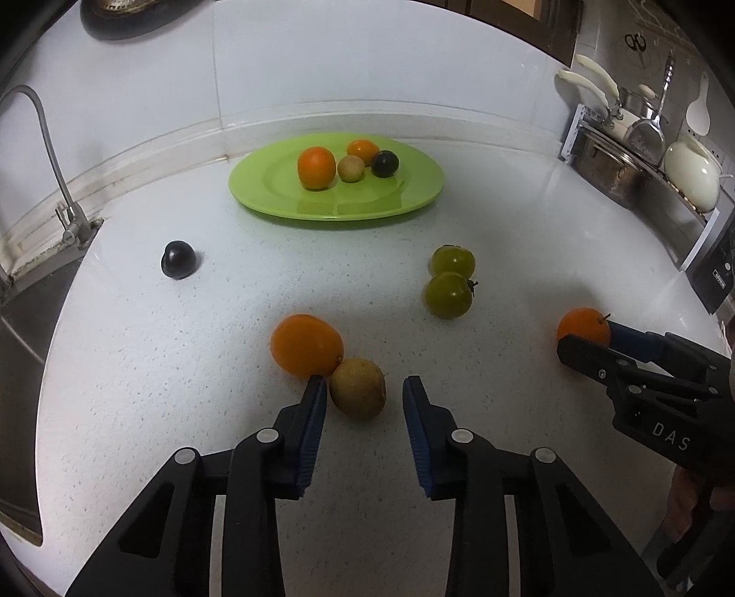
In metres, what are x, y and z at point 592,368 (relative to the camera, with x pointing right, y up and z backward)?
(0.125, -0.031, -0.115)

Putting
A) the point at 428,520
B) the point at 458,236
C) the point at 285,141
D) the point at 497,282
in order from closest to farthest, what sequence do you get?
the point at 428,520, the point at 497,282, the point at 458,236, the point at 285,141

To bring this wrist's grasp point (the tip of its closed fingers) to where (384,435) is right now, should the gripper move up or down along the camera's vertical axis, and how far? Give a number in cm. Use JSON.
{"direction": "down", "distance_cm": 2.4}

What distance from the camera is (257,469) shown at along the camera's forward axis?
0.062m

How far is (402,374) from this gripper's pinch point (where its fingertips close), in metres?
0.025

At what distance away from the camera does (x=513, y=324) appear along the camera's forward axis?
17.0 centimetres

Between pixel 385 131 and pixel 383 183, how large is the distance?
0.183 meters

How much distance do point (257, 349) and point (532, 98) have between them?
25.46 inches

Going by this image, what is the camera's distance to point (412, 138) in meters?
0.391

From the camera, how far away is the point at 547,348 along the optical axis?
6.27 inches

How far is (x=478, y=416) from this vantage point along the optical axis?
131 millimetres

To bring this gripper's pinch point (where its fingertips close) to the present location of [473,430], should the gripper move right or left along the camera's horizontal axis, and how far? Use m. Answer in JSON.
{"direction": "right", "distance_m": 0.055}

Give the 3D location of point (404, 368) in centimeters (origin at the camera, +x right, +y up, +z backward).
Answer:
(2.1, -3.0, -14.7)

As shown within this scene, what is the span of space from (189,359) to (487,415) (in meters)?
0.168

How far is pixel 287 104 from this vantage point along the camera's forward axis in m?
0.305

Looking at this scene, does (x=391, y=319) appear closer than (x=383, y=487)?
No

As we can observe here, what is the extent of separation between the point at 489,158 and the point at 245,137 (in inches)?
14.70

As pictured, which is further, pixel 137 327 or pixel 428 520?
pixel 137 327

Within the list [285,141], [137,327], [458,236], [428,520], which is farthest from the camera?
[285,141]

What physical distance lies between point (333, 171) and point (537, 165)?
17.11 inches

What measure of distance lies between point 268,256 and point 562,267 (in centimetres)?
25.5

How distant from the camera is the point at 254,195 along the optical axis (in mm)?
217

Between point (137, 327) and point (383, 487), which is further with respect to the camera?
point (137, 327)

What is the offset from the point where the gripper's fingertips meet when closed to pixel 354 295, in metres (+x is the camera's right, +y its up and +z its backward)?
(-0.006, 0.044, -0.045)

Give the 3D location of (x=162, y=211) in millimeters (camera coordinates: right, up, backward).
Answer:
(-220, 109, -236)

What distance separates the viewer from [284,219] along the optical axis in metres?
0.223

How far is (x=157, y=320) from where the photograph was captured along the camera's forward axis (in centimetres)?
15.3
